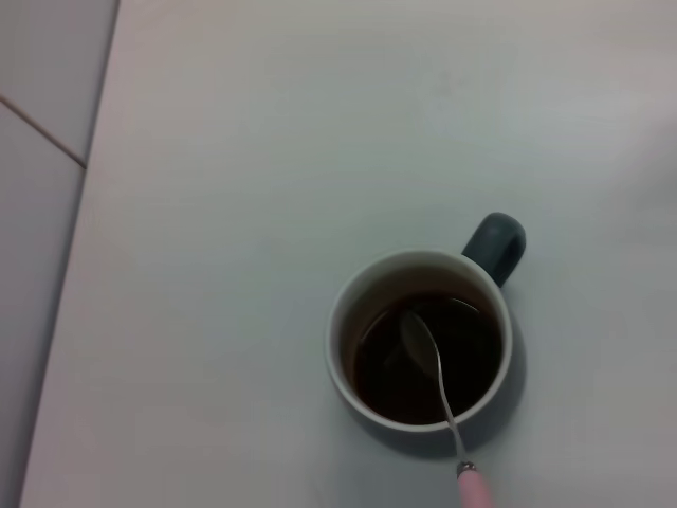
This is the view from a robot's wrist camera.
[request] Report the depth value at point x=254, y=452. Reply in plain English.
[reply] 36.0 centimetres, roughly.
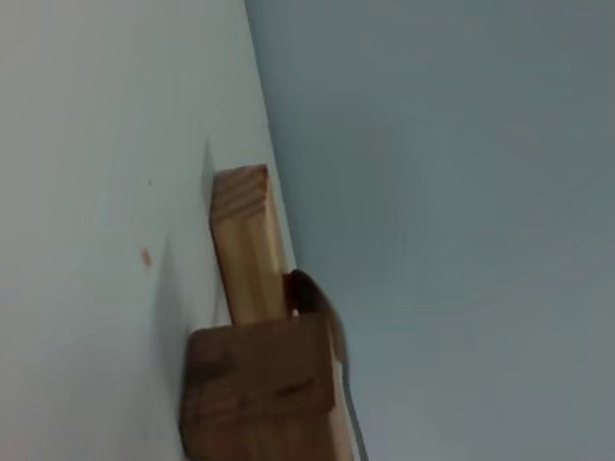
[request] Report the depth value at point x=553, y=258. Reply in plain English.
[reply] 54.3 centimetres, roughly.
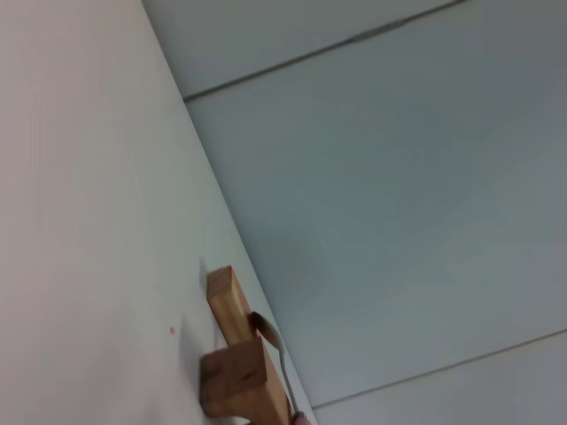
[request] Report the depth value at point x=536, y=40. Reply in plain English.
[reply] 49.8 centimetres, roughly.
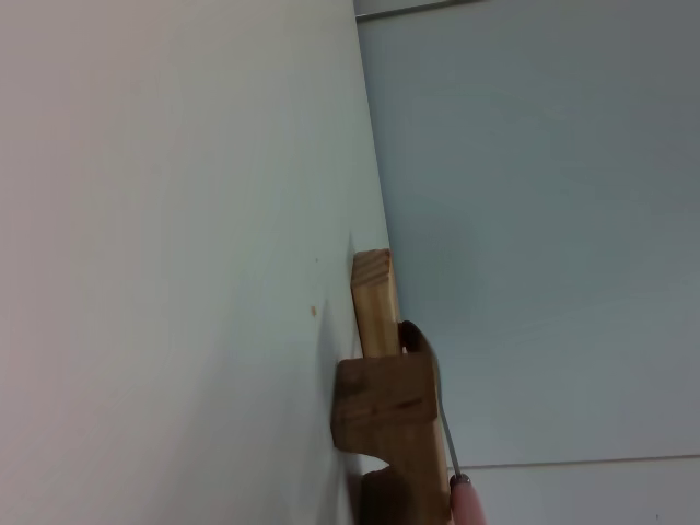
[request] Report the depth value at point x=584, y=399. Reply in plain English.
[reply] 56.1 centimetres, roughly.
